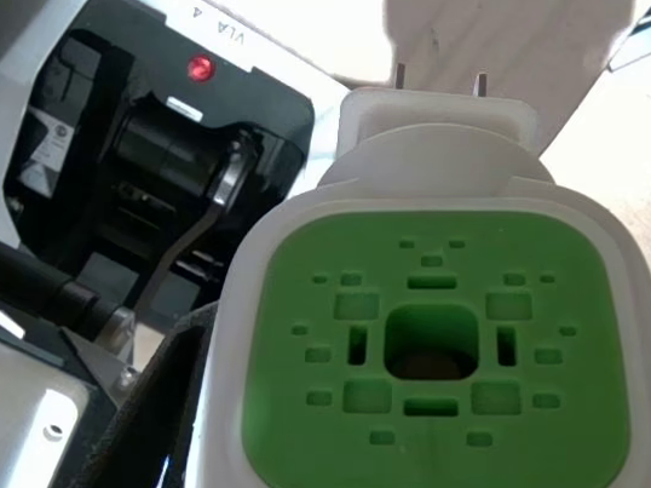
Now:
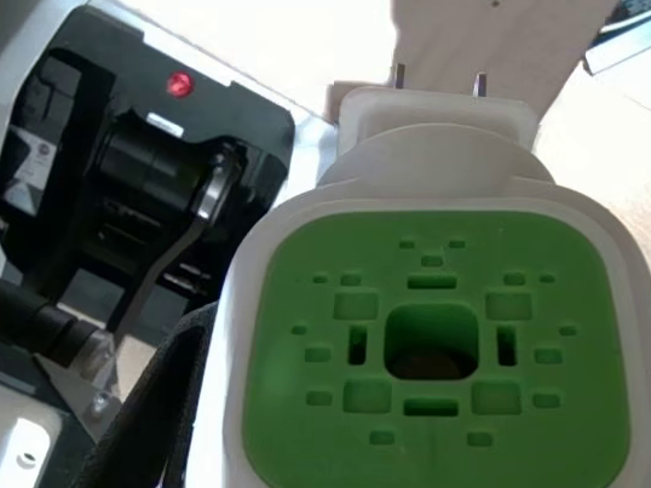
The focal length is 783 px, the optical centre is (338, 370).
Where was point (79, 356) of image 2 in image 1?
[103, 332]
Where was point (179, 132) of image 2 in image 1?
[198, 117]
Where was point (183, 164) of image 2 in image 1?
[200, 149]
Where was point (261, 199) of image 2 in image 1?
[276, 187]
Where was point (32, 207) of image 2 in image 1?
[47, 189]
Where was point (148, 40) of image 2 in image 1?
[170, 23]
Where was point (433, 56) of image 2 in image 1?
[470, 41]
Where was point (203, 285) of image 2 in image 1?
[216, 272]
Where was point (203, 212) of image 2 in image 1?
[219, 198]
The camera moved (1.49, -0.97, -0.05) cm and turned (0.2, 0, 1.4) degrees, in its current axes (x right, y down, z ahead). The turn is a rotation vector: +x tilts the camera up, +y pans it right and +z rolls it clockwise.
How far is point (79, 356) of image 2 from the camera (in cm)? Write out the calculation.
Match in image 1: (103, 332)
Lens distortion: small
Corrected for the turn = (103, 332) rotated by (-0.2, 0, -1.4) degrees = (102, 340)
Shift in x = 102 - 79 = 23 px
Pixels from centre = 102 - 338 = -236 px
Depth = (focal length * move right - pixels from centre * move ahead) / shift = (783 * 1.49 - (-236) * (-0.05)) / 23 = (1166.67 - 11.8) / 23 = 1154.87 / 23 = 50.2 cm
